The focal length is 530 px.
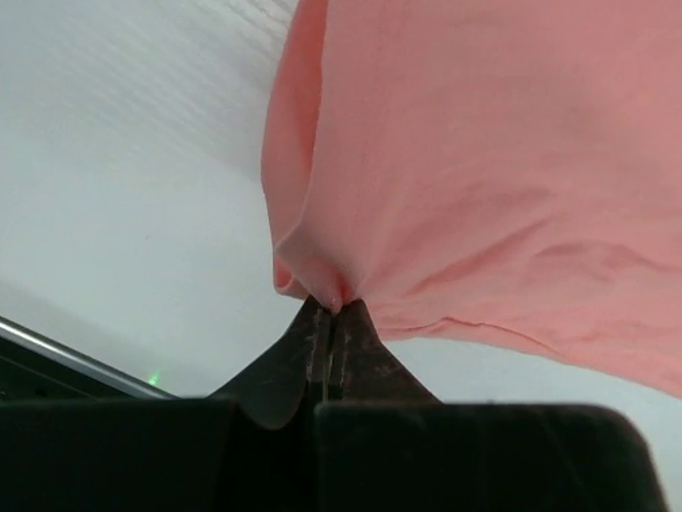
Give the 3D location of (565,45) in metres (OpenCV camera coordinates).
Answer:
(0.070, -0.065, 0.159)

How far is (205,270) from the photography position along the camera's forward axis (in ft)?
0.757

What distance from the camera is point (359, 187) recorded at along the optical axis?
7.27 inches

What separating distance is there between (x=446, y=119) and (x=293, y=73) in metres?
0.053

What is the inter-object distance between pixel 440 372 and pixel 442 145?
5.02 inches

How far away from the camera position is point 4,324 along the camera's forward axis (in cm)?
26.3

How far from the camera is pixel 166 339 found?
261 millimetres

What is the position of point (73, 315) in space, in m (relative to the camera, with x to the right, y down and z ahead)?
(-0.127, 0.028, 0.255)

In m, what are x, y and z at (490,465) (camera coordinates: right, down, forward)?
(0.009, 0.013, 0.032)

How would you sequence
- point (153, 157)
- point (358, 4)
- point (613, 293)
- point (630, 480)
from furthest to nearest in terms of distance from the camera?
1. point (613, 293)
2. point (153, 157)
3. point (358, 4)
4. point (630, 480)

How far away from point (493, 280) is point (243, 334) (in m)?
0.120

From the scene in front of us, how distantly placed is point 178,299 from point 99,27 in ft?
0.391

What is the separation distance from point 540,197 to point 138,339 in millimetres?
198

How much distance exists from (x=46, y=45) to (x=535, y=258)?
0.190 meters

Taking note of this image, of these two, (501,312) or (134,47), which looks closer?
(134,47)

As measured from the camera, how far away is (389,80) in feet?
0.553

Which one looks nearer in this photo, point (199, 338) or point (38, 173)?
point (38, 173)

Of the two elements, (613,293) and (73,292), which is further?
(73,292)

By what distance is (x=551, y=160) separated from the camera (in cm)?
18.3

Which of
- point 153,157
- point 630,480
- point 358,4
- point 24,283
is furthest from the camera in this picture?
point 24,283

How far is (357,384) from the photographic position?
0.273ft

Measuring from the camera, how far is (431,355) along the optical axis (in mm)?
256

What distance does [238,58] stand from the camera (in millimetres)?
171
